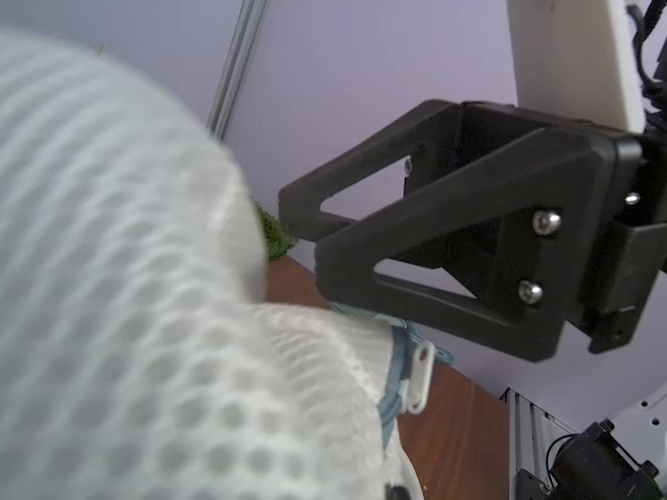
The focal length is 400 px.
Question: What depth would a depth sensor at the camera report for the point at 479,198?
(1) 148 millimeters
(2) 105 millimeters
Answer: 2

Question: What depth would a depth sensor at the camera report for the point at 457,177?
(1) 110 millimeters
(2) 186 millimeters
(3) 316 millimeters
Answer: 1

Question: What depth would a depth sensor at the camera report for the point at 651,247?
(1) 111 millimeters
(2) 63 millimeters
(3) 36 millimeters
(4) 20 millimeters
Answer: 1

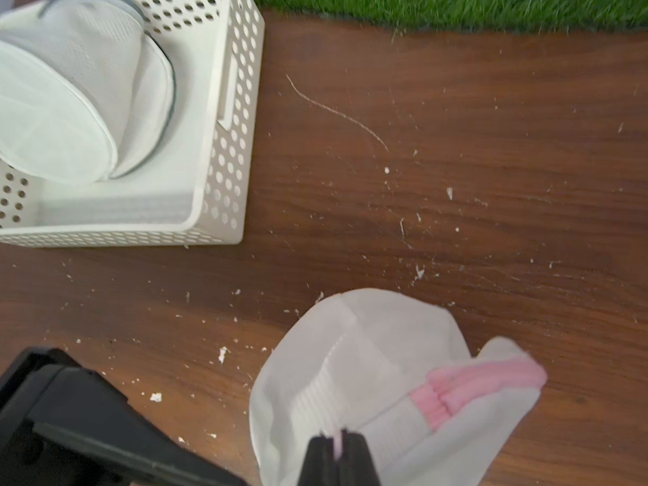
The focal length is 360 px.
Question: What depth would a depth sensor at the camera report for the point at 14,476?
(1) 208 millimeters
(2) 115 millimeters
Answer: 2

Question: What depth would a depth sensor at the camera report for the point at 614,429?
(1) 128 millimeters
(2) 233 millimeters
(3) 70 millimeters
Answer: 2

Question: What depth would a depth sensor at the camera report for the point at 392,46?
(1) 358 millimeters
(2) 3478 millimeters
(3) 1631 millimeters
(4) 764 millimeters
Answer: 1

